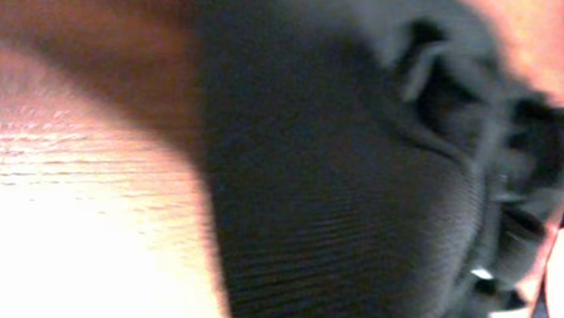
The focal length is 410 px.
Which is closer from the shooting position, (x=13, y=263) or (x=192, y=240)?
(x=13, y=263)

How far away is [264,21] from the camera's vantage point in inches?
5.56

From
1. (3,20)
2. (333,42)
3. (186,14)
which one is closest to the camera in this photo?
(3,20)

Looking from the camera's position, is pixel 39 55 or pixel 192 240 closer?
pixel 39 55

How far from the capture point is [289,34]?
14.6 cm

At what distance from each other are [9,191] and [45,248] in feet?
0.067

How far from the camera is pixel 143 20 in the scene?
0.408 ft

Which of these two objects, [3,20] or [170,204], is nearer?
[3,20]

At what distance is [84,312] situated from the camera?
0.138 metres

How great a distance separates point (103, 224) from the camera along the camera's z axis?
0.440 ft

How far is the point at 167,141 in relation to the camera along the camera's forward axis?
0.140 metres

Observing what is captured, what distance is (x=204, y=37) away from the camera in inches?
5.28

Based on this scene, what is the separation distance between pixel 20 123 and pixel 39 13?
1.13 inches

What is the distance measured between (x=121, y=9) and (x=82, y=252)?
0.243 ft

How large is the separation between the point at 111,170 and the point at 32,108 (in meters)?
0.028

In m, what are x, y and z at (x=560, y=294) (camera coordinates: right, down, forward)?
(0.476, 0.232, 0.652)

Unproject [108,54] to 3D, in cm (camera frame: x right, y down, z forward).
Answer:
(-4.9, -3.0, 12.1)

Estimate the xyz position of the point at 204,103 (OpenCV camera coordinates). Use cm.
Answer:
(-2.5, -1.8, 13.8)

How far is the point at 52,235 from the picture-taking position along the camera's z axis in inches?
4.93

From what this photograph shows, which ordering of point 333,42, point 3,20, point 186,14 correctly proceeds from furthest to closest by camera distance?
point 333,42, point 186,14, point 3,20

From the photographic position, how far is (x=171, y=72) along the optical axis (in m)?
0.134

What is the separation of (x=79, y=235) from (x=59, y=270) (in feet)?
0.038
